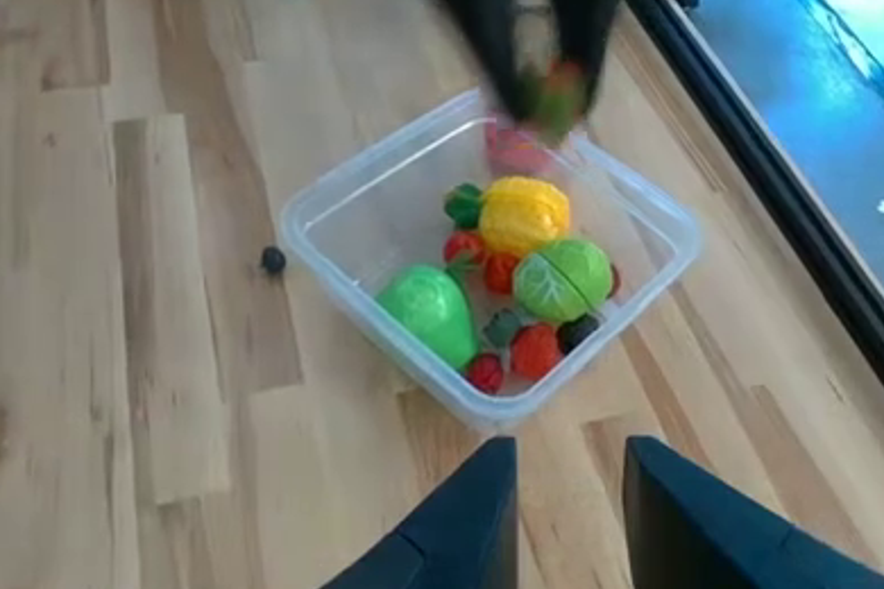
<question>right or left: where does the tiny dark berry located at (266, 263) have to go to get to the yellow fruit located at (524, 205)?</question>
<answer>right</answer>
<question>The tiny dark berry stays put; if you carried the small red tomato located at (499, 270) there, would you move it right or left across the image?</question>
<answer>left</answer>
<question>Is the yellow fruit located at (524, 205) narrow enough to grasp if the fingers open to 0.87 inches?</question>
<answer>no</answer>
